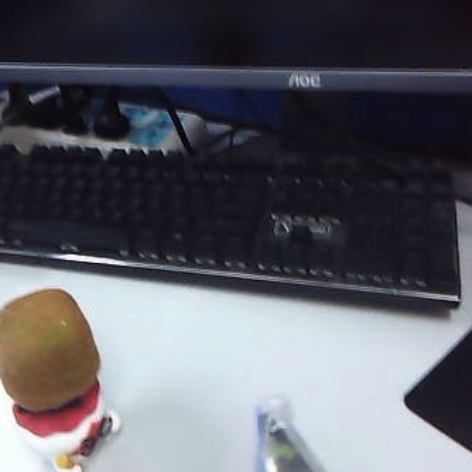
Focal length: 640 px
Measure the sideways offset of the doll from the jaws.
Best guess: 60 millimetres to the left.
tcp to the doll along the approach axis, how far
That'd be 174 millimetres.
